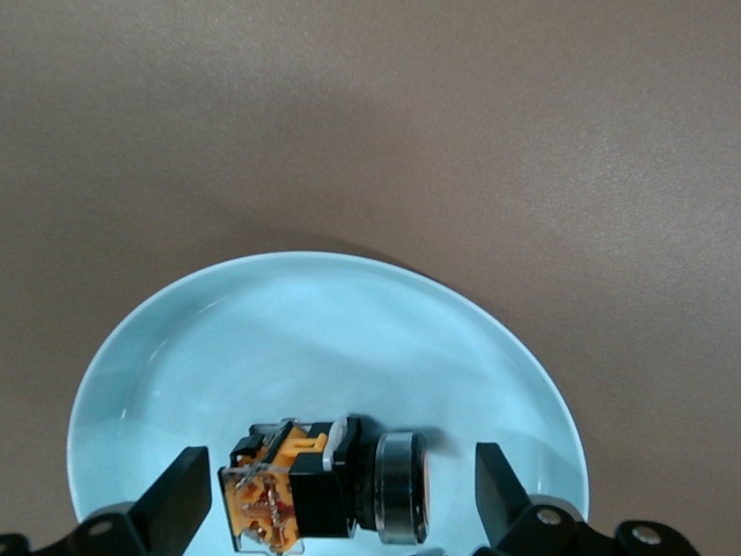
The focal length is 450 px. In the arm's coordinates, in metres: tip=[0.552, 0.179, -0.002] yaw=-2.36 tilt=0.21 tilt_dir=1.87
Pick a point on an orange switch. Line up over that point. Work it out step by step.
Orange switch: at (329, 482)
Going straight down, the gripper lands at: (346, 452)
Offset right in the picture ≈ -0.001 m
Offset up in the picture ≈ 0.006 m (measured parallel to the ground, though from here the point appears below the landing spot)
Picture right, in the arm's axes = (cos(yaw), sin(yaw)) = (cos(-2.36), sin(-2.36)) = (-0.710, -0.704)
Picture up, in the arm's axes = (-sin(yaw), cos(yaw)) = (0.704, -0.710)
Move = offset right · picture right + offset up · picture up = -0.001 · (-0.710, -0.704) + 0.006 · (0.704, -0.710) = (0.005, -0.004) m
New position = tip + move = (0.552, 0.179) + (0.005, -0.004) = (0.557, 0.175) m
Length of the move = √(0.005² + (-0.004)²) = 0.006 m
Lined up already (within 0.02 m)? 0.006 < 0.02, so yes
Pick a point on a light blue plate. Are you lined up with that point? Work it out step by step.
Light blue plate: at (347, 336)
Going straight down, the gripper lands at: (346, 452)
Offset right in the picture ≈ 0.002 m
Offset up in the picture ≈ 0.045 m
Picture right, in the arm's axes = (cos(yaw), sin(yaw)) = (cos(-2.36), sin(-2.36)) = (-0.710, -0.704)
Picture up, in the arm's axes = (-sin(yaw), cos(yaw)) = (0.704, -0.710)
Move = offset right · picture right + offset up · picture up = 0.002 · (-0.710, -0.704) + 0.045 · (0.704, -0.710) = (0.030, -0.033) m
New position = tip + move = (0.552, 0.179) + (0.030, -0.033) = (0.582, 0.146) m
Length of the move = √(0.030² + (-0.033)²) = 0.045 m
Lined up (within 0.02 m)? 0.045 ≥ 0.02, so no
